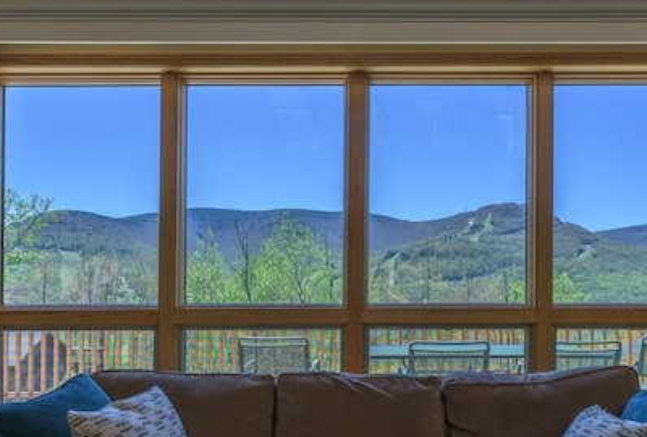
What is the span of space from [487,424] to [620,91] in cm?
183

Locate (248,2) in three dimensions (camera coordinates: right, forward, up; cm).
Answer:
(-32, 287, 93)

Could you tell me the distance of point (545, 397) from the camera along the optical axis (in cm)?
215

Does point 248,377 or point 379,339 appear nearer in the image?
point 248,377

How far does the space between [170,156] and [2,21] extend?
2.90 feet

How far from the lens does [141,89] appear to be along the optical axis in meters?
3.21

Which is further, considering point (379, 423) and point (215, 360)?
point (215, 360)

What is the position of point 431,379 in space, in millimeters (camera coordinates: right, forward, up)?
(399, 2312, -597)

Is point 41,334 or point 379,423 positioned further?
point 41,334

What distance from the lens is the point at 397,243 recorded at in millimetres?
3078

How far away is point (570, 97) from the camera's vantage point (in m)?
3.05

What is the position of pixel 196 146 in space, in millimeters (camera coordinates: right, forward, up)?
(-609, 3171, 343)

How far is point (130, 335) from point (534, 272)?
195cm

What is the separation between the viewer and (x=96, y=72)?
3164 mm

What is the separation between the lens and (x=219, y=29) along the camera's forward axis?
289 centimetres

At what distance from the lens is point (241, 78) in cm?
316

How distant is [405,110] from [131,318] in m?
1.64

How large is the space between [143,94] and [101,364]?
1.32 meters

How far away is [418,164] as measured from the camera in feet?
10.1

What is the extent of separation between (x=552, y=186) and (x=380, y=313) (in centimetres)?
101

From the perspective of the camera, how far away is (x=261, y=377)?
7.78 feet
